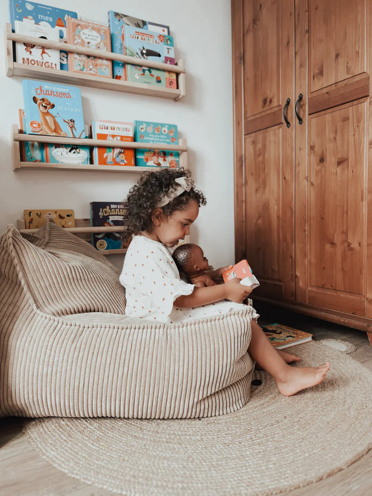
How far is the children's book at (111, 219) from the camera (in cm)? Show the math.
Edge pixels: (108, 202), (108, 249)
Real size ≈ 23.8 cm
Size in the image = 249 − 202 = 47 px
Focal length ≈ 350 px
Depth = focal length × real size ÷ size in the image = 350 × 23.8 ÷ 47 = 177.2 cm
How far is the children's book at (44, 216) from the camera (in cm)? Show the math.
Edge pixels: (24, 219), (74, 218)
Real size ≈ 23.2 cm
Size in the image = √((74 − 24)² + (219 − 218)²) = 50 px
Depth = focal length × real size ÷ size in the image = 350 × 23.2 ÷ 50 = 162.4 cm
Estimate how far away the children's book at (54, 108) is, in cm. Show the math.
Edge pixels: (24, 108), (82, 108)
Real size ≈ 26.7 cm
Size in the image = 82 − 24 = 58 px
Depth = focal length × real size ÷ size in the image = 350 × 26.7 ÷ 58 = 161.1 cm
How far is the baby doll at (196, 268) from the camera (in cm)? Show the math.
Edge pixels: (183, 244), (202, 287)
Real size ≈ 16.9 cm
Size in the image = √((202 − 183)² + (287 − 244)²) = 47 px
Depth = focal length × real size ÷ size in the image = 350 × 16.9 ÷ 47 = 125.9 cm
